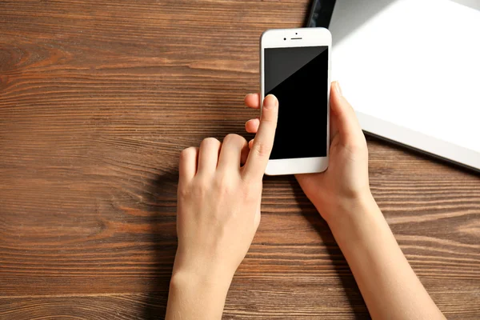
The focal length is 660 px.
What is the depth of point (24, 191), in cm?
64.3
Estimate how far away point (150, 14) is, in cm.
65.7
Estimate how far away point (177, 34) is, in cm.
65.7
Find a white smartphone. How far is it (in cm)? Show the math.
Position in the image: (298, 97)
Edges: (295, 30), (302, 172)
Span in pixels = √((302 - 295)² + (172 - 30)²) = 142 px
Physical span ≈ 13.6 cm
Distance = focal length × physical span / span in pixels = 660 × 13.6 / 142 = 63.2 cm
